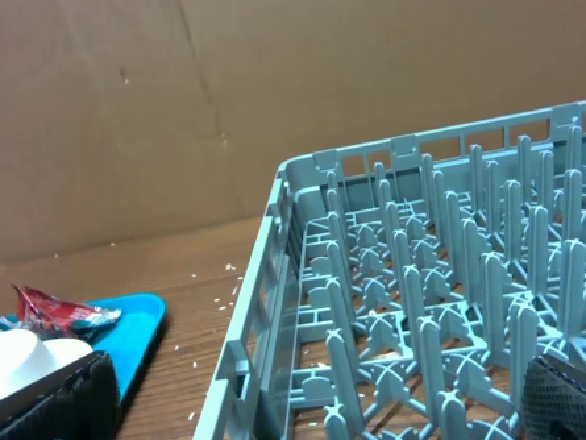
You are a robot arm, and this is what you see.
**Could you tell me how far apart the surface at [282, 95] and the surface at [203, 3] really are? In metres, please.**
0.143 m.

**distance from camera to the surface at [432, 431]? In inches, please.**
10.4 in.

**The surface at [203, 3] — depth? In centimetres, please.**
52.2 cm.

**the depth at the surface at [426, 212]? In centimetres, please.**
48.7 cm.

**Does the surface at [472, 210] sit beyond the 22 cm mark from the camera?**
Yes.

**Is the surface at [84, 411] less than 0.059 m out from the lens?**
No.

